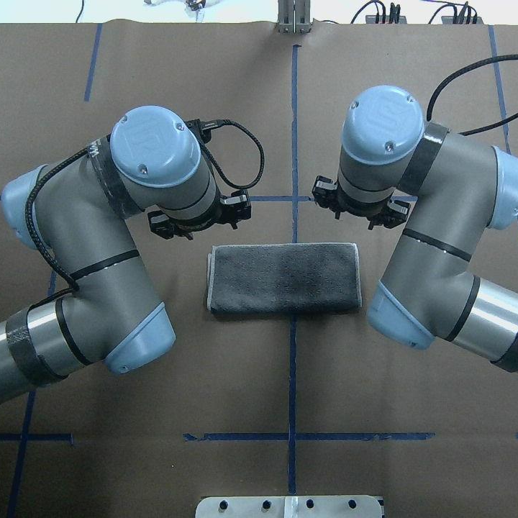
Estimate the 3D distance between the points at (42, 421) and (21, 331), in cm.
35.8
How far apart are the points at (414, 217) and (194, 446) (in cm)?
48.8
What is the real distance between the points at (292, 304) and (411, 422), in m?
0.258
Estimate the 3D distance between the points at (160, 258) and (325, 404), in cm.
36.7
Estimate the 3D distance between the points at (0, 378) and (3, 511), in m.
0.374
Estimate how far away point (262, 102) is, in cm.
97.4
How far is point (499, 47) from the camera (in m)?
1.025
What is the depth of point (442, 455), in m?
0.750
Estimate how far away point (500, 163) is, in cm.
48.7
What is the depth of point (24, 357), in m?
0.473
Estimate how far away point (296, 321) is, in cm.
81.8
